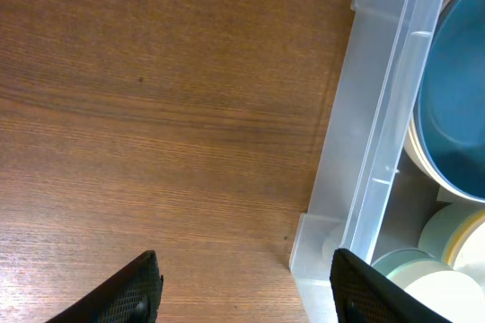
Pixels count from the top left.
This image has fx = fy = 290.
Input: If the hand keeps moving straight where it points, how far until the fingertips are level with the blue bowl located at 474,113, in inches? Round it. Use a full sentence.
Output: Projected onto the approach axis, the distance from the fingertips to the blue bowl located at 474,113 comes to 8 inches.
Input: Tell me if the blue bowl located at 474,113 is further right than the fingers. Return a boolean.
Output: true
